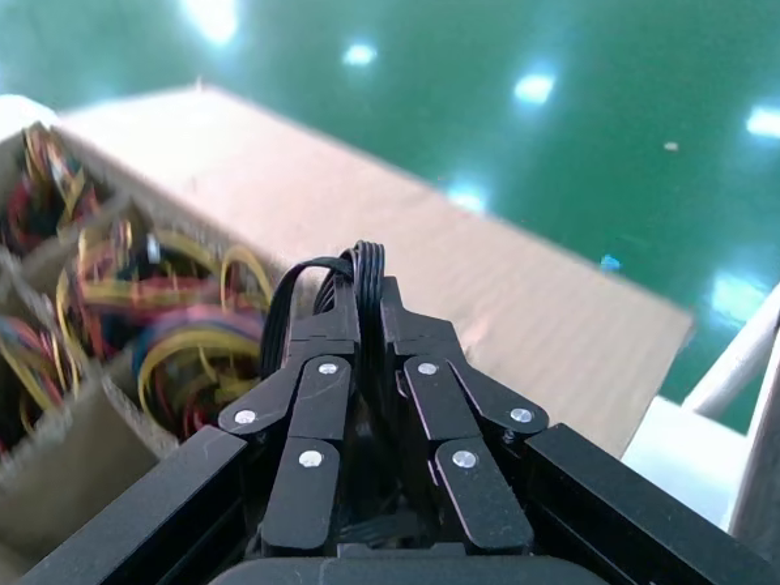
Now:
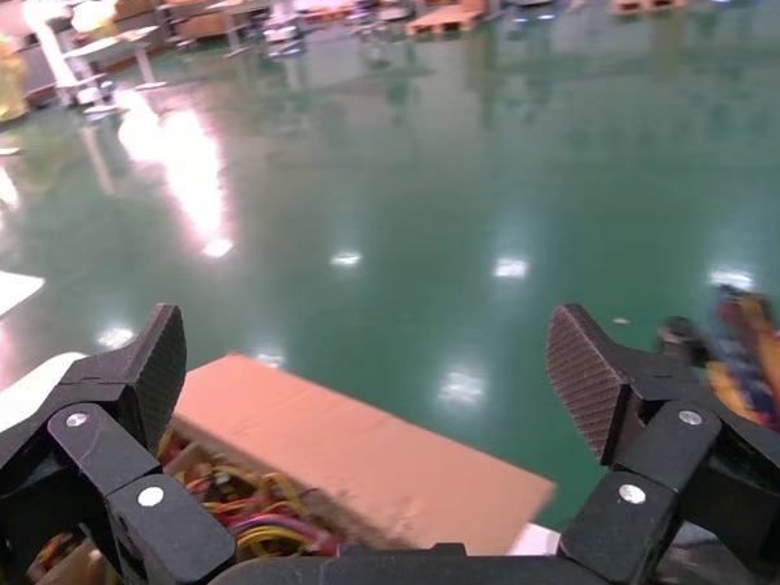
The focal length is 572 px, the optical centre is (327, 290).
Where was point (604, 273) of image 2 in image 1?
[664, 92]
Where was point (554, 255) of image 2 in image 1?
[610, 65]
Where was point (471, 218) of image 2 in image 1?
[519, 10]
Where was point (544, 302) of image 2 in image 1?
[588, 118]
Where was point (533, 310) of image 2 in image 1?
[574, 125]
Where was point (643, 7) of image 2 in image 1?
out of view
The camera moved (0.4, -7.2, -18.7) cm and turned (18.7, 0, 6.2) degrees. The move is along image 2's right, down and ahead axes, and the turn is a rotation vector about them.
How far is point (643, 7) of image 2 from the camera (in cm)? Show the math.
In image 1: out of view, so can't triangulate
Depth: about 605.6 cm
